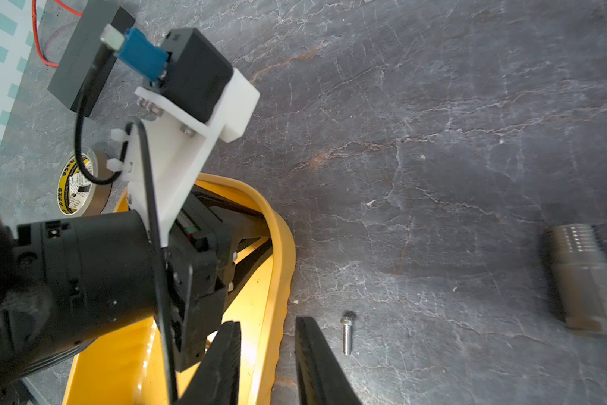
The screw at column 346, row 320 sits 110mm from the gripper's fingertips.
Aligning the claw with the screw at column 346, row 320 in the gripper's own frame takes 56mm to the right and 69mm down.
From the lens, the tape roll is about 336mm away.
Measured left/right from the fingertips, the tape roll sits 250mm to the left.
